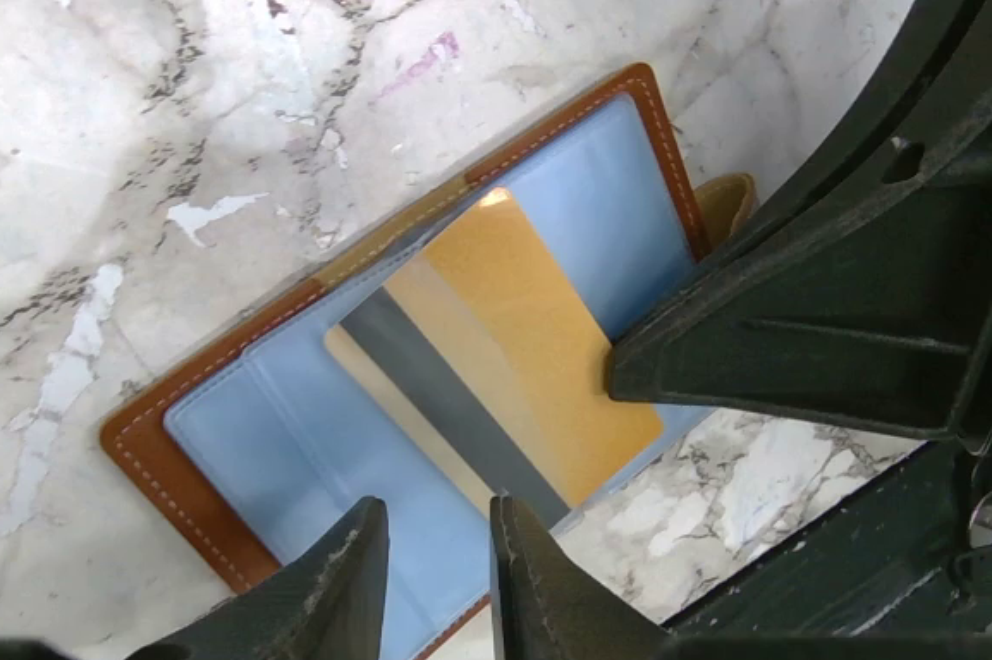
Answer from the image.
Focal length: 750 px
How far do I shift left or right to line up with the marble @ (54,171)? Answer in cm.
left 7.3
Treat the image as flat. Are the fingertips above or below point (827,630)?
above
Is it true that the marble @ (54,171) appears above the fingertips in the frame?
yes
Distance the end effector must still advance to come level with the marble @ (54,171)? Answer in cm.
4.5
